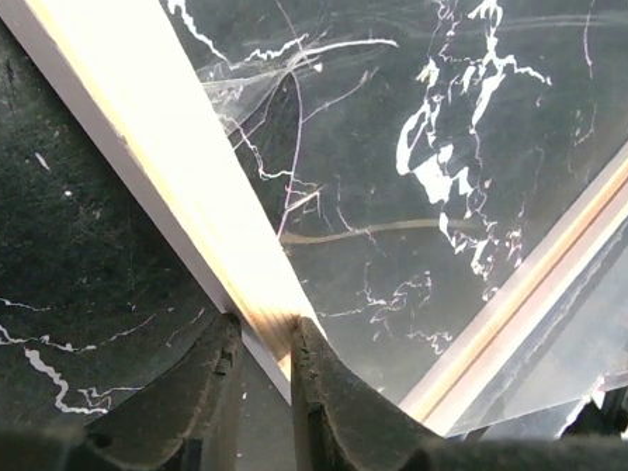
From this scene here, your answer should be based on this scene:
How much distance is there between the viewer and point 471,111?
0.200 m

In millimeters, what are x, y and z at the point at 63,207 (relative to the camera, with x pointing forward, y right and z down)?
(108, -46, -5)

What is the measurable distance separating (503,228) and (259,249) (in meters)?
0.165

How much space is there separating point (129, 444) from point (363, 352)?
0.168 metres

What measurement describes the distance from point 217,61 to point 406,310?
0.150 metres

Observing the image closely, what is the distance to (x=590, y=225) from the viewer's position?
33.4 cm

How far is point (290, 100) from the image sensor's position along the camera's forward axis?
0.137 m

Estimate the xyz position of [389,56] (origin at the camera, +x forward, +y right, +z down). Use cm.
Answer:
(15.6, 1.9, -4.5)

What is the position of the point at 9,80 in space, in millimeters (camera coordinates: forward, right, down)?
(90, -47, -24)

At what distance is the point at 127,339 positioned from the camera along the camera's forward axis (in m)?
0.136

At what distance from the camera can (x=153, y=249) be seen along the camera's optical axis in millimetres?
129

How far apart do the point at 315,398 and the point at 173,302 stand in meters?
0.061

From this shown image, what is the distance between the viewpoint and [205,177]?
12.0 centimetres

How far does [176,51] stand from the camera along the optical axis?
0.336ft

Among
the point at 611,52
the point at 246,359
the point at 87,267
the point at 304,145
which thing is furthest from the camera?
the point at 611,52

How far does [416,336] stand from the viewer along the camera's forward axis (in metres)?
0.263

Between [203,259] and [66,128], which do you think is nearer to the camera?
[66,128]

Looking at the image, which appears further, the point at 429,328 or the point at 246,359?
the point at 429,328

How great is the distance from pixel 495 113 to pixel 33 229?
16.1 cm

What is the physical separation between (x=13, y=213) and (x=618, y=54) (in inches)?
10.24

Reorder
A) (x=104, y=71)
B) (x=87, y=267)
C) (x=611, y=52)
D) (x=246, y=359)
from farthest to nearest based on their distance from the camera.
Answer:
1. (x=611, y=52)
2. (x=246, y=359)
3. (x=87, y=267)
4. (x=104, y=71)

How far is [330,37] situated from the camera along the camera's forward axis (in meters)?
0.137

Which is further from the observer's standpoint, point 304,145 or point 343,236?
point 343,236
